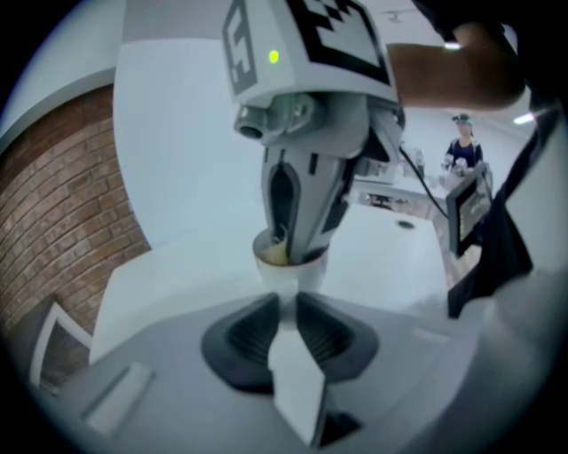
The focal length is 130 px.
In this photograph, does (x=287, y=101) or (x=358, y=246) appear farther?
(x=358, y=246)

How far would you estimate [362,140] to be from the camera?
0.199 ft

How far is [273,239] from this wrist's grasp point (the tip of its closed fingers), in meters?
0.056

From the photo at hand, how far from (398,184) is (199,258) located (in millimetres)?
1276

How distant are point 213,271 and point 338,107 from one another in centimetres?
28.6

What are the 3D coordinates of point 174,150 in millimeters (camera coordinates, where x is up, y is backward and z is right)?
(221, -292, -321)

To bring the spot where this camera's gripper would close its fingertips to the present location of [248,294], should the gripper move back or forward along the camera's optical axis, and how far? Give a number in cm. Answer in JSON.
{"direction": "forward", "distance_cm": 7.2}

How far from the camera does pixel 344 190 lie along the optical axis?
0.104m

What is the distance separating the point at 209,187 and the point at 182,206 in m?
0.108

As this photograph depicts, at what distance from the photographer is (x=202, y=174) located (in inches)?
14.73

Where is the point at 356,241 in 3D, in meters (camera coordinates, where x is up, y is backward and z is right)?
(-0.034, -0.267, 0.154)

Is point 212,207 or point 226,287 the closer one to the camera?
point 226,287

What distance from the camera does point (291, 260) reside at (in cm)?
12.8

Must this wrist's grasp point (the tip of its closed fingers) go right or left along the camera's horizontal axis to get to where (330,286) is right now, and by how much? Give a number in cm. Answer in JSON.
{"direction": "right", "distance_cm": 5.9}

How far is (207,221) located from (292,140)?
43.6 centimetres

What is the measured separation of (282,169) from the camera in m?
0.123

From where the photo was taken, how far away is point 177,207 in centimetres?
34.6

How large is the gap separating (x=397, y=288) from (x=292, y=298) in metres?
0.176

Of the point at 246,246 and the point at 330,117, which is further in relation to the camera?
the point at 246,246

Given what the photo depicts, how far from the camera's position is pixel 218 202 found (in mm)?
440

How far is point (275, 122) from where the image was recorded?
0.293 ft

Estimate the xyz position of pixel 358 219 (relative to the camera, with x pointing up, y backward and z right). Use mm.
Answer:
(19, -355, 213)

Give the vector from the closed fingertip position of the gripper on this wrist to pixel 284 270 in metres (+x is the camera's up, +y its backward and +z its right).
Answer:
(0.016, 0.003, -0.008)

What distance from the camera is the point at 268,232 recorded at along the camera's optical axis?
151mm

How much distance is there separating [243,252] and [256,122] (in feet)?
0.796

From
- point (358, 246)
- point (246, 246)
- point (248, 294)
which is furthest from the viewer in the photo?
point (246, 246)

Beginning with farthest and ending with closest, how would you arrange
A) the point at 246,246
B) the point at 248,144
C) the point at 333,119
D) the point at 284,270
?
1. the point at 248,144
2. the point at 246,246
3. the point at 284,270
4. the point at 333,119
